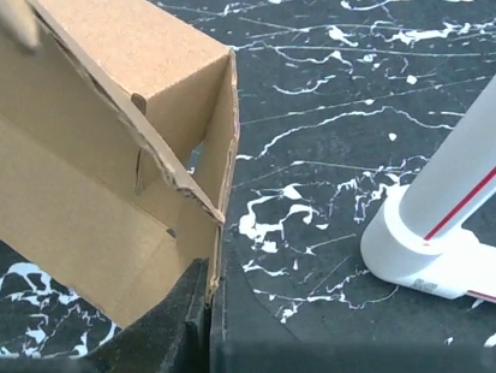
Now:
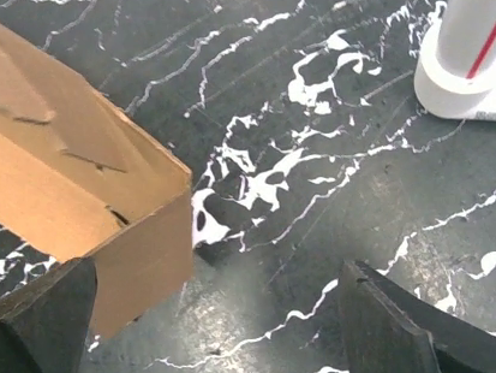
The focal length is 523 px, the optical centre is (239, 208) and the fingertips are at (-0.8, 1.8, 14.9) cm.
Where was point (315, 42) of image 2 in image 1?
[272, 187]
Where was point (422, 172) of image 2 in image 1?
[355, 329]
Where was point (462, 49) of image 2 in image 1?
[423, 216]
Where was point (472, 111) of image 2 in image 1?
[413, 277]
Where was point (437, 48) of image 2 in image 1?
[400, 209]
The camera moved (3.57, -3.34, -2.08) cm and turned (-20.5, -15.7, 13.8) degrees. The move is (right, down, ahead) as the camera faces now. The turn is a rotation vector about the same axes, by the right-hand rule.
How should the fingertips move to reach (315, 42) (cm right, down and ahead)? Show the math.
Same point in image 1: (272, 187)
Lens distortion: small
Corrected for the turn = (272, 187) rotated by (20.5, 15.7, -13.8) degrees = (400, -46)
Disparity in y = -46 − 42 = -88 px
Pixels from centre = -46 − 208 = -254 px
Depth = (focal length × move down − pixels from centre × move ahead) / disparity = (523 × (-3.34) − (-254) × (-2.08)) / (-88) = (-1746.82 − 528.32) / (-88) = -2275.14 / (-88) = 25.9 cm
Right of the camera = (x − centre x) × depth / focal length = (315 − 239) × 25.9 / 523 = 3.8 cm
Down from the camera = (y − centre y) × depth / focal length = (42 − 208) × 25.9 / 523 = -8.2 cm
Offset = (right, down, depth) − fingertips = (3.8, -8.2, 25.9) − (-0.8, 1.8, 14.9) = (4.6, -10.0, 11.0) cm
Between the fingers? no
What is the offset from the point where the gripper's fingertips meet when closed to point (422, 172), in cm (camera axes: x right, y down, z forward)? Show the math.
Same point in image 1: (355, 329)
Lens distortion: small
Corrected for the turn = (355, 329) rotated by (20.5, 15.7, -13.8) degrees = (523, 90)
Disparity in x = 523 − 422 = 101 px
Pixels from centre = 523 − 239 = 284 px
Depth = (focal length × move right − pixels from centre × move ahead) / disparity = (523 × 3.57 − 284 × (-2.08)) / 101 = (1867.11 − (-590.72)) / 101 = 2457.83 / 101 = 24.3 cm
Right of the camera = (x − centre x) × depth / focal length = (422 − 239) × 24.3 / 523 = 8.5 cm
Down from the camera = (y − centre y) × depth / focal length = (172 − 208) × 24.3 / 523 = -1.7 cm
Offset = (right, down, depth) − fingertips = (8.5, -1.7, 24.3) − (-0.8, 1.8, 14.9) = (9.3, -3.5, 9.4) cm
Between the fingers? no
